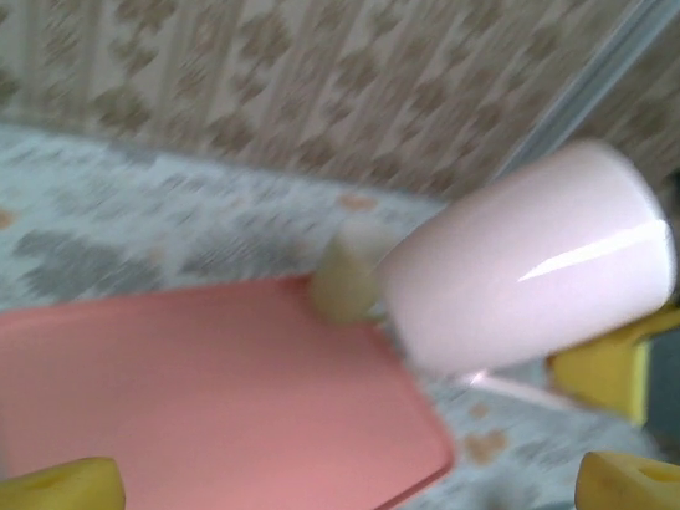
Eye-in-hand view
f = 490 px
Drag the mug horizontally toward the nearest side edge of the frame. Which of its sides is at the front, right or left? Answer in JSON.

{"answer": "right"}

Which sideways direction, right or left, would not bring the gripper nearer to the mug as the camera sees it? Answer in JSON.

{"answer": "left"}

